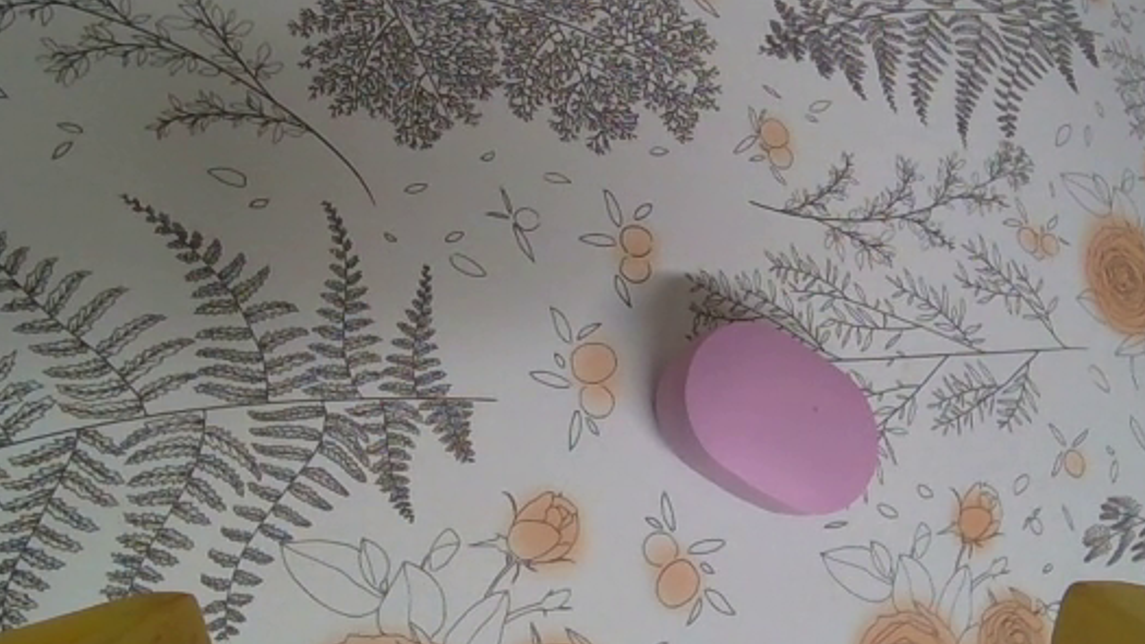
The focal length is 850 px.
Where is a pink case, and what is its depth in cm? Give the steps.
Position in the image: (760, 413)
Edge pixels: (674, 360), (868, 481)
Span in pixels = √((868 − 674)² + (481 − 360)²) = 229 px
Real span ≈ 6.0 cm
Depth = focal length × real span / span in pixels = 850 × 6.0 / 229 = 22.3 cm
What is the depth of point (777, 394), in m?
0.214
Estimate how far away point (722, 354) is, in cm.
21.2
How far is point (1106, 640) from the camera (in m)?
0.088
